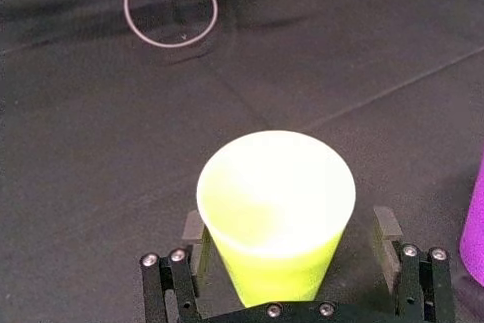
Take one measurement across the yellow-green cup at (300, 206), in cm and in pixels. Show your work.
True size ≈ 6.2 cm
Endpoints: (217, 246), (353, 182)
Size in the image = √((353 − 217)² + (246 − 182)²) = 150 px
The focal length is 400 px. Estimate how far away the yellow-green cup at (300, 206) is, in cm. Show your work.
Distance = focal length × true size / size in the image = 400 × 6.2 / 150 = 16.5 cm
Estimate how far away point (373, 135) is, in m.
0.293
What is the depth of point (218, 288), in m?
0.213
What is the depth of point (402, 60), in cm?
36.2
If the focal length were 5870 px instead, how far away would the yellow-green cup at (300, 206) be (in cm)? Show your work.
Distance = focal length × true size / size in the image = 5870 × 6.2 / 150 = 242.6 cm
